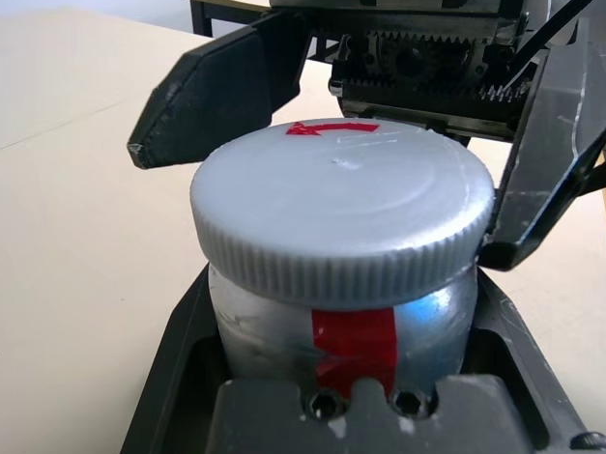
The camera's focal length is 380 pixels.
Q: What distance separates the bottle at pixel (342, 313) from the point at (249, 63)? Give it in cm. Just the number.
A: 10.7
Q: dist the point at (2, 322) to the point at (72, 393)? Give it in cm. Just the number.
A: 7.7
Q: how far is the point at (304, 293) from the point at (354, 168) in real life
Give it in cm. Just the number.
A: 2.9
Q: Taking 2.8 cm as the threshold, is the point at (304, 293) beyond it from the camera? Answer yes or no.
A: Yes
Q: which of the point at (249, 63) and the point at (309, 286) does the camera see from farther away
A: point at (249, 63)
Q: Tell which is farther away: the point at (354, 168) or the point at (72, 393).
A: point at (72, 393)
Q: Camera-to-bottle at pixel (342, 313) range? Give it in cm. Just the number.
A: 6.4
